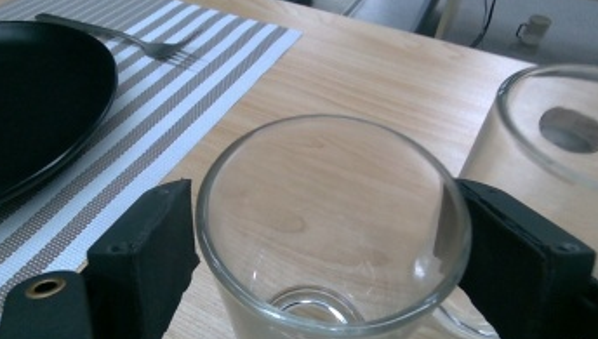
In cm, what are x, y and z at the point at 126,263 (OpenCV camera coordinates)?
(-2.8, 1.5, 6.1)

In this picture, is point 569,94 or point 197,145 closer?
point 569,94

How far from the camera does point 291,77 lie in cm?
31.1

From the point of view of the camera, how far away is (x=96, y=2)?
1.283ft

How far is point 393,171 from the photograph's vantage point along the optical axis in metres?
0.099

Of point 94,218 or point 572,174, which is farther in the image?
point 94,218

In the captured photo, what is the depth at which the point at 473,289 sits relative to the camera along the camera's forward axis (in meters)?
0.085

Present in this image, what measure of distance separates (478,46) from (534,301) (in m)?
1.805

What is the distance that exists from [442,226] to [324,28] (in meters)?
0.317

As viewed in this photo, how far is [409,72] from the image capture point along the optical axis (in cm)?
32.3

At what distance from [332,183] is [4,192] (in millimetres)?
179

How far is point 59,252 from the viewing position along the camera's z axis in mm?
195

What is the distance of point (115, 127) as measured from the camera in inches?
10.33

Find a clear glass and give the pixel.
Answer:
[329,233]

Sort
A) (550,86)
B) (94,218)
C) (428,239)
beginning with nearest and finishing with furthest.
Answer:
(428,239)
(550,86)
(94,218)

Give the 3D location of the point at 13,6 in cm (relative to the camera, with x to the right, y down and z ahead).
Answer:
(-29.4, -16.8, 38.2)

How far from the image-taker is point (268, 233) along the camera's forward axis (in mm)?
120
